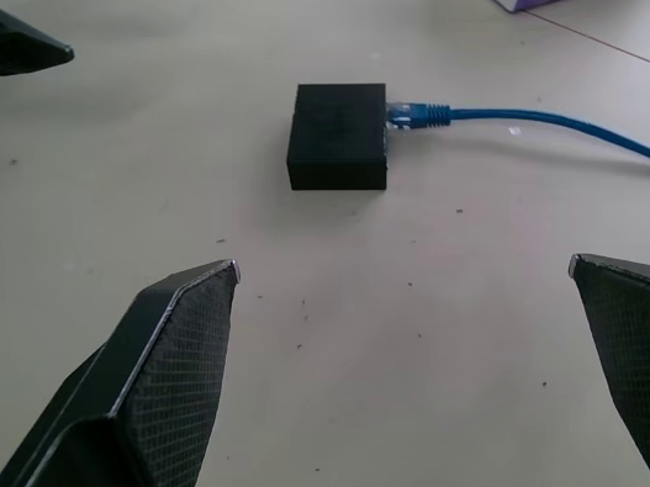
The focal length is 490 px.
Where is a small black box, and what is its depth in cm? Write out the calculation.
Location: (337, 139)
Endpoints: (291, 136), (385, 136)
Size in the image = 385 - 291 = 94 px
True size ≈ 4.1 cm
Depth = focal length * true size / size in the image = 490 * 4.1 / 94 = 21.4 cm
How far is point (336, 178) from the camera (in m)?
0.211
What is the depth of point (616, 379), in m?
0.085
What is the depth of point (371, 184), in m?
0.212
